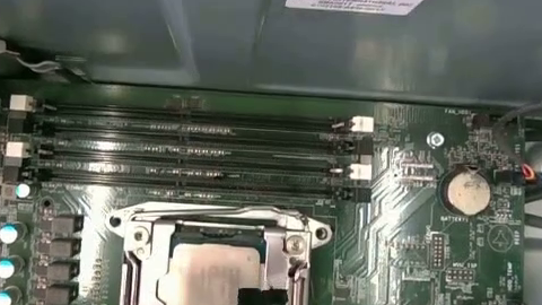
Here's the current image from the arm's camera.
<question>Determine the physical width of the coin battery seen at (464, 191).</question>
<answer>approximately 0.024m</answer>
<question>In the actual world, the coin battery seen at (464, 191) is how far from the silver cpu cover seen at (295, 251)?</question>
<answer>approximately 0.082m</answer>
